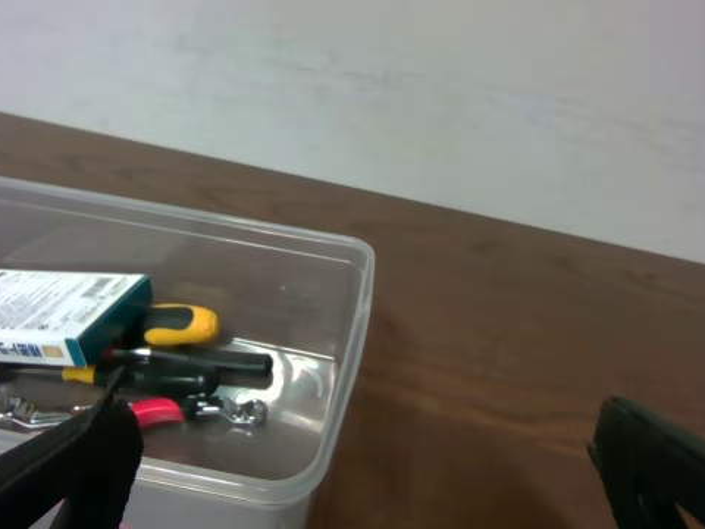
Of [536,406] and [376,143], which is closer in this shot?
[536,406]

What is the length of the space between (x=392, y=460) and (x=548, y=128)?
1.348 ft

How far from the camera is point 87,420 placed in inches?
3.22

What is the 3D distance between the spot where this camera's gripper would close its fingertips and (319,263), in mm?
226

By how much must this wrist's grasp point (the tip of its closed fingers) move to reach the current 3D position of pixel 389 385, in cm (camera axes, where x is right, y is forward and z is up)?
(2.5, 24.5, -5.2)

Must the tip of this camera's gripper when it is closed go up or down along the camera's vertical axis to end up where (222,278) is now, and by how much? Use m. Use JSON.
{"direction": "up", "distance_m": 0.025}

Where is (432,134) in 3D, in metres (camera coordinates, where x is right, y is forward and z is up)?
(0.095, 0.560, 0.153)

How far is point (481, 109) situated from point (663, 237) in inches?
10.48

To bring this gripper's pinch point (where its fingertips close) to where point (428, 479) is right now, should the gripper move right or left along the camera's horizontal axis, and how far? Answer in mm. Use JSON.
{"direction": "right", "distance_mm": 43}

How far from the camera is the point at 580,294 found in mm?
472

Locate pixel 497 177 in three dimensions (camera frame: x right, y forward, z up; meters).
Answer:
(0.175, 0.569, 0.105)

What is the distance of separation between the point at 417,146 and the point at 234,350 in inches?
13.45

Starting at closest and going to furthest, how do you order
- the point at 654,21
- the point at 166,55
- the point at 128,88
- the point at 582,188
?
the point at 654,21
the point at 582,188
the point at 166,55
the point at 128,88

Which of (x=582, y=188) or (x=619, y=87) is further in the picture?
(x=582, y=188)

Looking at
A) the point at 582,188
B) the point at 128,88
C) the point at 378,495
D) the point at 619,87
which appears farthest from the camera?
the point at 128,88

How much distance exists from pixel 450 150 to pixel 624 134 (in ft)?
0.62

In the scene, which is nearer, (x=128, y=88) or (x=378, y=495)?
(x=378, y=495)

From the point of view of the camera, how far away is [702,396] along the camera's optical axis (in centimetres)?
36.2

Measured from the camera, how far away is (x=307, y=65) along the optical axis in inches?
22.07

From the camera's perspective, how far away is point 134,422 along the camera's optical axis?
97 mm

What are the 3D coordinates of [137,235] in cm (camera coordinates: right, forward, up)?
(-14.7, 32.9, 2.0)

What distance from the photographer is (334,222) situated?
54.6cm

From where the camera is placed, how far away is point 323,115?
0.58 metres

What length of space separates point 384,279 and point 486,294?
0.327 feet

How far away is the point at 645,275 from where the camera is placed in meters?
0.52

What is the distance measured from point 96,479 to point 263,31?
567 millimetres

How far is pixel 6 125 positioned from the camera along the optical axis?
2.300ft
